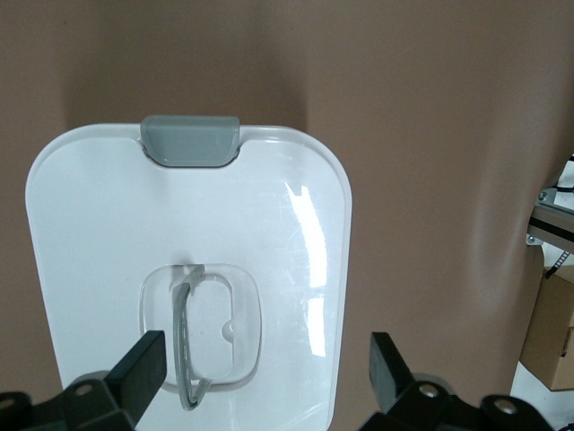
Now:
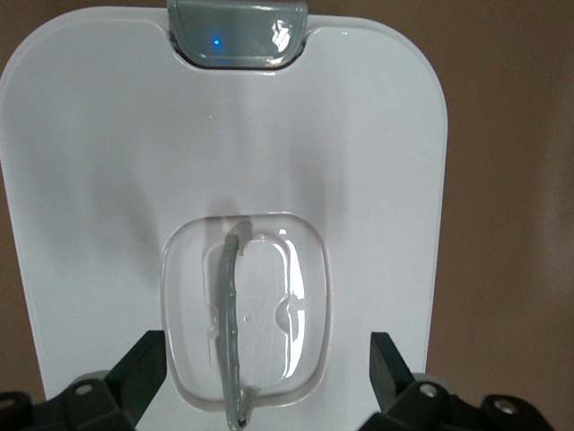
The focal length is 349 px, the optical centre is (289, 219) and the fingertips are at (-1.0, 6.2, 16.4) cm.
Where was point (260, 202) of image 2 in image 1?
[209, 256]
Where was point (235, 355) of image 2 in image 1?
[187, 358]
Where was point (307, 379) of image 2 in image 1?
[247, 374]
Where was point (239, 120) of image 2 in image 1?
[194, 201]
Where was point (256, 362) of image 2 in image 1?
[208, 361]
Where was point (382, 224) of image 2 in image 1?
[299, 271]
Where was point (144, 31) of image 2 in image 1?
[124, 144]
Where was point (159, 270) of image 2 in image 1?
[138, 299]
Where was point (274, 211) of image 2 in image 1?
[220, 262]
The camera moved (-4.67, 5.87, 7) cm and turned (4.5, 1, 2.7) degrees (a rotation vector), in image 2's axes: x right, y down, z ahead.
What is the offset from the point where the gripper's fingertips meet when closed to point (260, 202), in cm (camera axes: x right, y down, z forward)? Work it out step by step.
Match in image 1: (209, 256)
Lens distortion: small
Without the rotation = (209, 256) rotated by (-4.5, -1, -2.7) degrees = (204, 288)
Disparity in y = 288 − 202 = 86 px
Pixels from centre = 288 − 219 = 69 px
Depth = (focal length × move down − pixels from centre × move ahead) / disparity = (349 × 5.87 − 69 × 7) / 86 = (2048.63 − 483) / 86 = 1565.63 / 86 = 18.2 cm
Right of the camera = (x − centre x) × depth / focal length = (260 − 289) × 18.2 / 349 = -1.5 cm
Down from the camera = (y − centre y) × depth / focal length = (202 − 219) × 18.2 / 349 = -0.9 cm
From the fingertips = (right, down, depth) − fingertips = (-1.5, -0.9, 18.2) − (-1.0, 6.2, 16.4) = (-0.5, -7.1, 1.8) cm
Would the fingertips close on that exact spot? no
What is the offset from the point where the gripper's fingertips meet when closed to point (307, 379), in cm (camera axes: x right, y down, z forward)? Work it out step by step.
Match in image 1: (247, 374)
Lens distortion: small
Without the rotation = (247, 374) rotated by (-4.5, -1, -2.7) degrees = (247, 411)
Disparity in x = 247 − 307 = -60 px
Pixels from centre = 247 − 289 = -42 px
Depth = (focal length × move right − pixels from centre × move ahead) / disparity = (349 × (-4.67) − (-42) × 7) / (-60) = (-1629.83 − (-294)) / (-60) = -1335.83 / (-60) = 22.3 cm
Right of the camera = (x − centre x) × depth / focal length = (307 − 289) × 22.3 / 349 = 1.2 cm
Down from the camera = (y − centre y) × depth / focal length = (379 − 219) × 22.3 / 349 = 10.2 cm
From the fingertips = (right, down, depth) − fingertips = (1.2, 10.2, 22.3) − (-1.0, 6.2, 16.4) = (2.2, 4.0, 5.9) cm
Would the fingertips close on that exact spot? no
